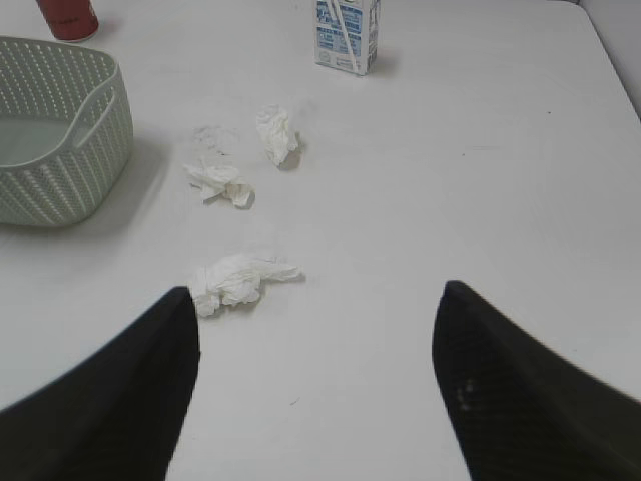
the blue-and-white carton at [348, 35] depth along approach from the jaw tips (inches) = 17.3
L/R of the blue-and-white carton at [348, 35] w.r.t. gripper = right
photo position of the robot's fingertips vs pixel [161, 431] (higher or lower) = higher
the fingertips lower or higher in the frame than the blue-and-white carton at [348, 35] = lower
